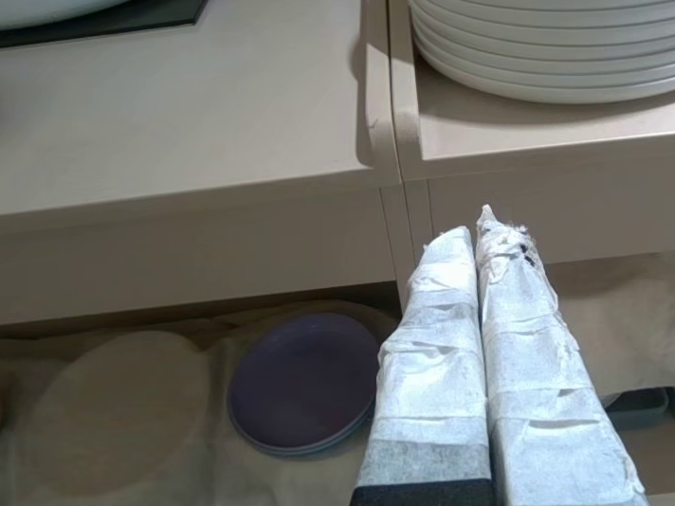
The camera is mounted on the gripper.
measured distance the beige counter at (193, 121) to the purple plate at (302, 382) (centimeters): 41.4
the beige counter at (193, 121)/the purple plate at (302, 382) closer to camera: beige counter
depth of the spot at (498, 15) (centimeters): 34.8
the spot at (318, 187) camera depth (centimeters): 37.2
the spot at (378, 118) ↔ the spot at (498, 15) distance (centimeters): 9.2
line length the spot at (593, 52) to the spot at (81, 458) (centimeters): 73.2
